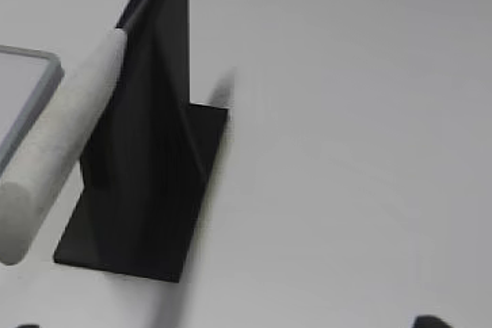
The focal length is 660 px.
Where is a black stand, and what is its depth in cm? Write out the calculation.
Location: (148, 159)
Opposite edges: (116, 271), (188, 19)
Apparent size = sqrt((188 - 116)^2 + (271 - 19)^2) = 262 px
Physical size ≈ 17.2 cm
Depth = focal length * physical size / apparent size = 660 * 17.2 / 262 = 43.3 cm
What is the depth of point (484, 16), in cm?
58.7
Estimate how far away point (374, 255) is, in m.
0.421
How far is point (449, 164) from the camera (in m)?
0.473
